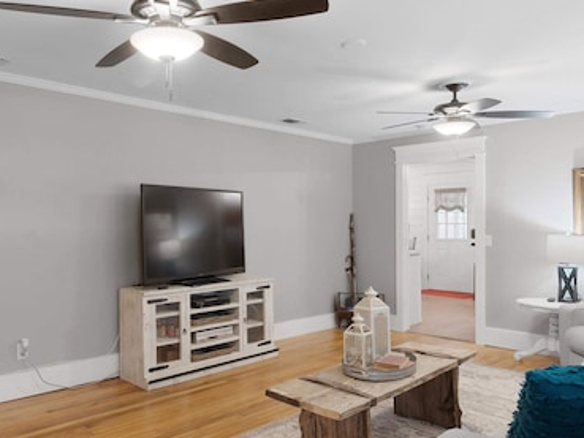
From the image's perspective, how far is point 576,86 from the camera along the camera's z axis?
4.57 metres

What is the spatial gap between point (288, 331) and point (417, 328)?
1.76 metres

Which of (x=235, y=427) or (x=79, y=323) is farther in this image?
(x=79, y=323)

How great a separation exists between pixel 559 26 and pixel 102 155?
3.39 metres

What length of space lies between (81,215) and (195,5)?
236 centimetres

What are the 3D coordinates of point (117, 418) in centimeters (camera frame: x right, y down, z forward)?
(-121, 137, 341)

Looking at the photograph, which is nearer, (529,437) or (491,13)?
(529,437)

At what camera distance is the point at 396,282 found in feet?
21.5

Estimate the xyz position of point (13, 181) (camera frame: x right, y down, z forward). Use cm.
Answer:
(-214, -29, 363)

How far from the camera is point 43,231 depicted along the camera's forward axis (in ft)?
12.5

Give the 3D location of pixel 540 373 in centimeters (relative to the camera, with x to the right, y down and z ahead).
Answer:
(67, 42, 153)

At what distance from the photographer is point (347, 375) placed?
293 centimetres

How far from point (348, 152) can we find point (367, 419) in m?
4.74

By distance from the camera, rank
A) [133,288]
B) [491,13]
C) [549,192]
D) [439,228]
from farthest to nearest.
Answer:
[439,228] → [549,192] → [133,288] → [491,13]

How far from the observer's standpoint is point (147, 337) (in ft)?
13.2

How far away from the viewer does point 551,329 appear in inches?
210

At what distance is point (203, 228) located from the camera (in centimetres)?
471

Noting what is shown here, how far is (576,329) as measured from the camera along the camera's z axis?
14.1ft

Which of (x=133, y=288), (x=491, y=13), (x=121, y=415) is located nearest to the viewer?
(x=491, y=13)

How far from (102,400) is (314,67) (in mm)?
2945

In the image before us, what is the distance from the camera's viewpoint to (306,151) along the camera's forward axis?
6337mm

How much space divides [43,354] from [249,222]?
8.31 feet
